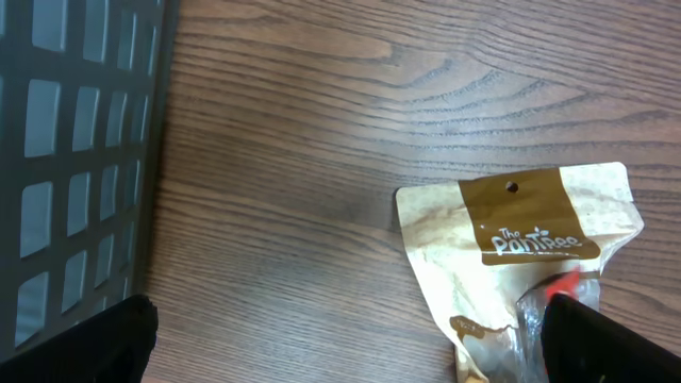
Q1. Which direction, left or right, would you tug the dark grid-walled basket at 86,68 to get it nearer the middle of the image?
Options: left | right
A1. right

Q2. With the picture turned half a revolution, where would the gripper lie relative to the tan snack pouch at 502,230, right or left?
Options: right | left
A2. right

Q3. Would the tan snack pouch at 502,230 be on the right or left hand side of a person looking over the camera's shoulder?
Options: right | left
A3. right

